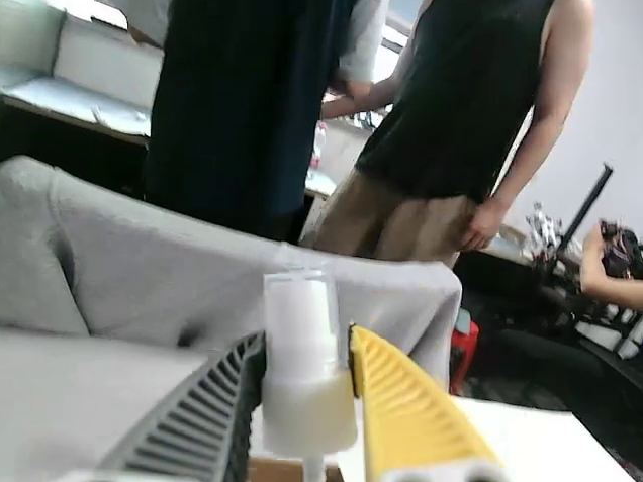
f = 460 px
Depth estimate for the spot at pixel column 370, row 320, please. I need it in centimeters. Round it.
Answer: I'd say 51 cm.
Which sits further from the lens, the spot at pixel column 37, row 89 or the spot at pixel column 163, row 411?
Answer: The spot at pixel column 37, row 89 is more distant.
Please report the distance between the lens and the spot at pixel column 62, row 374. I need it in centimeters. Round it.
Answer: It's about 44 cm away.
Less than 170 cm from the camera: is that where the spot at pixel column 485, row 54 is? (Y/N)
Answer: Y
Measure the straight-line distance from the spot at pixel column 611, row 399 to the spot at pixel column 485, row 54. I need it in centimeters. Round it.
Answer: That's roughly 120 cm.
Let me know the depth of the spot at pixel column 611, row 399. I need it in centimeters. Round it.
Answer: Around 146 cm.
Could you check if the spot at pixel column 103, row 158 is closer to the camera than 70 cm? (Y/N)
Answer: N
